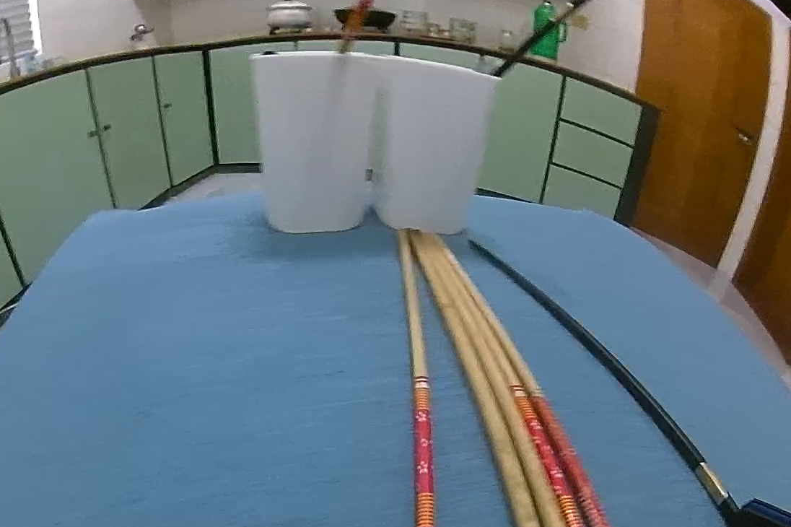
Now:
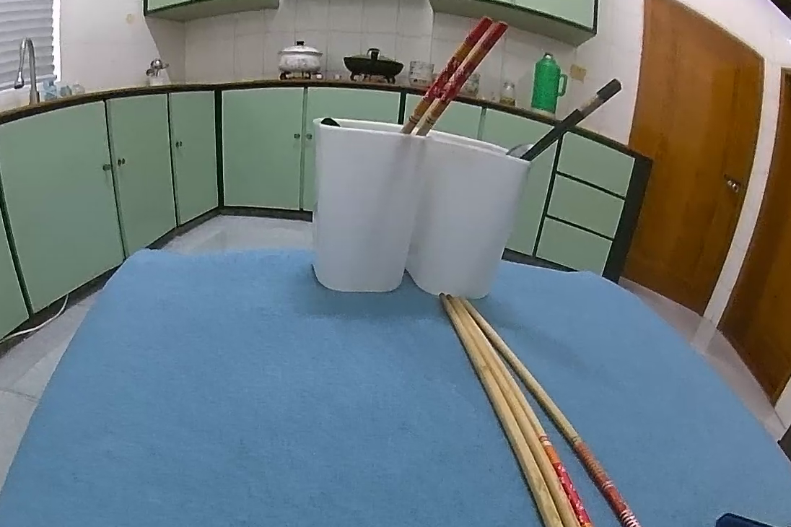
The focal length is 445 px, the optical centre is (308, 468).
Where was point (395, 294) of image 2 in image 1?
[355, 232]
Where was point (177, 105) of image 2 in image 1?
[163, 67]
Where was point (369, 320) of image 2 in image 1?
[320, 261]
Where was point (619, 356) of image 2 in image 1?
[618, 296]
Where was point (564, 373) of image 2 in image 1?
[549, 313]
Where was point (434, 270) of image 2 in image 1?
[398, 205]
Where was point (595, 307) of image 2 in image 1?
[592, 244]
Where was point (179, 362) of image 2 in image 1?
[106, 323]
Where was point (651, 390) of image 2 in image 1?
[655, 335]
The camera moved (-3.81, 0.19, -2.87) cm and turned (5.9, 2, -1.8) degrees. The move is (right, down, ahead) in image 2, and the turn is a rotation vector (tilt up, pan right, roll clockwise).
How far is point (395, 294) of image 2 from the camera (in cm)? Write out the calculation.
In image 1: (355, 232)
Lens distortion: too large to triangulate
Depth ≈ 30.5 cm
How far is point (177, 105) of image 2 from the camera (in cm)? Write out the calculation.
In image 1: (163, 67)
Lens distortion: too large to triangulate
Depth ≈ 143.8 cm
